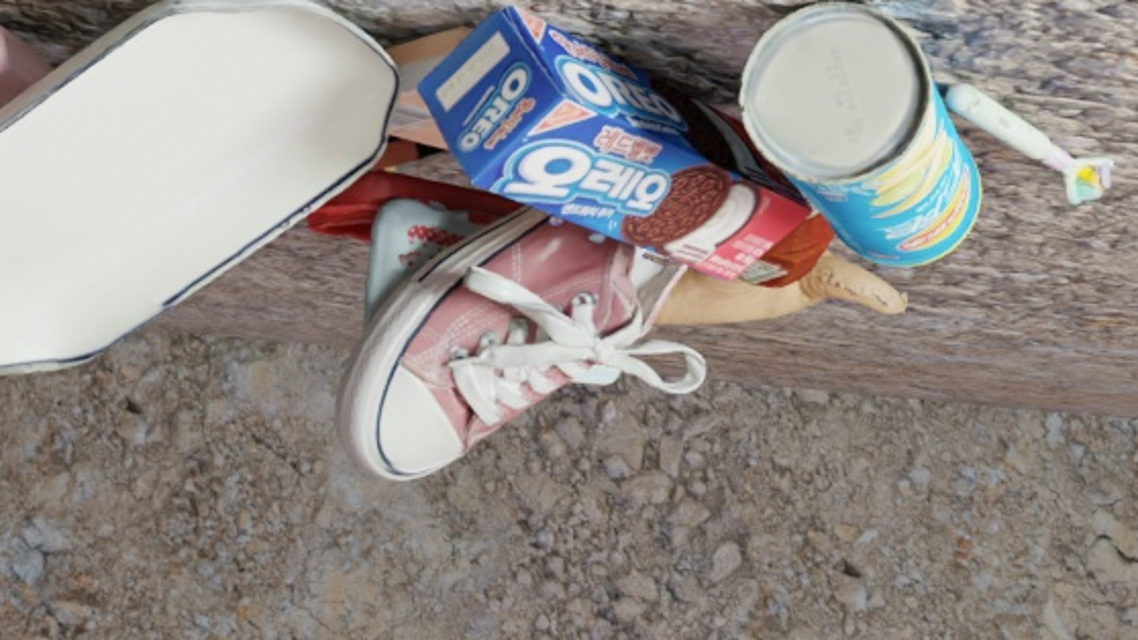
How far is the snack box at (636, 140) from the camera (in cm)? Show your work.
Opposite edges: (403, 66), (811, 269)
Actual size parallel to the image plane: about 19.6 cm
Apparent size = sqrt((811 - 403)^2 + (269 - 66)^2) = 456 px
Focal length: about 1870 px
Distance from the camera = focal length * actual size / apparent size = 1870 * 19.6 / 456 = 80.4 cm
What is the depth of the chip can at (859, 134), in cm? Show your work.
Opposite edges: (772, 24), (966, 236)
Actual size parallel to the image plane: about 11.9 cm
Apparent size = sqrt((966 - 772)^2 + (236 - 24)^2) = 287 px
Distance from the camera = focal length * actual size / apparent size = 1870 * 11.9 / 287 = 77.5 cm
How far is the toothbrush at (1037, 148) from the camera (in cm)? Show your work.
Opposite edges: (942, 92), (1112, 184)
Actual size parallel to the image plane: about 9.0 cm
Apparent size = sqrt((1112 - 942)^2 + (184 - 92)^2) = 193 px
Distance from the camera = focal length * actual size / apparent size = 1870 * 9.0 / 193 = 87.2 cm
